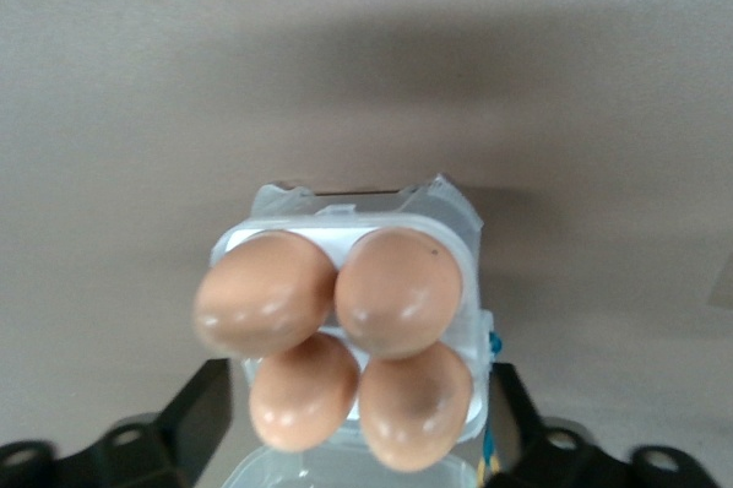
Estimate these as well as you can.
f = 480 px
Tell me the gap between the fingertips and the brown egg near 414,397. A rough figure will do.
0.02 meters, roughly.

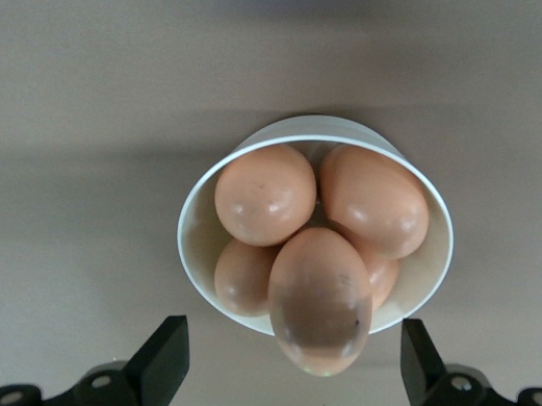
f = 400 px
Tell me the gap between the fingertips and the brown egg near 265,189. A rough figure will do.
0.06 meters, roughly.

